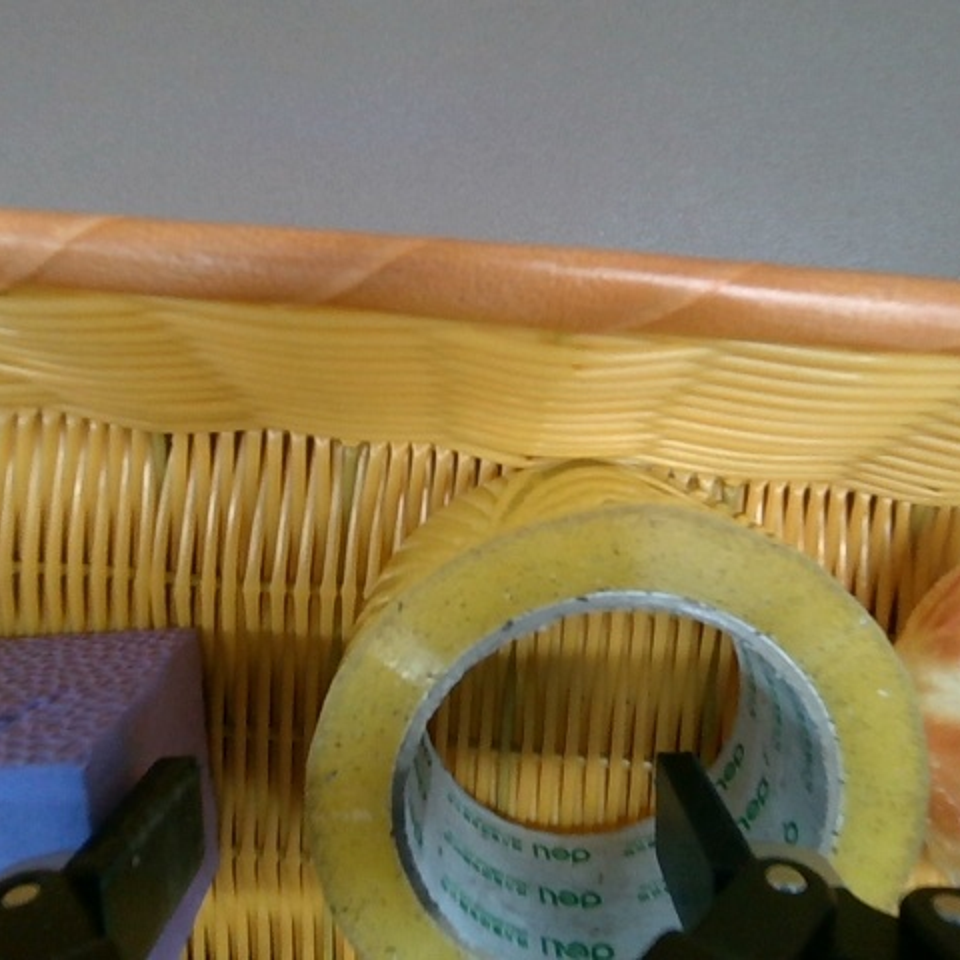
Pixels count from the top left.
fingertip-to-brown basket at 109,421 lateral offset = 7 cm to the left.
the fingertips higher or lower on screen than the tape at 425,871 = Higher.
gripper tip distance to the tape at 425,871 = 2 cm.
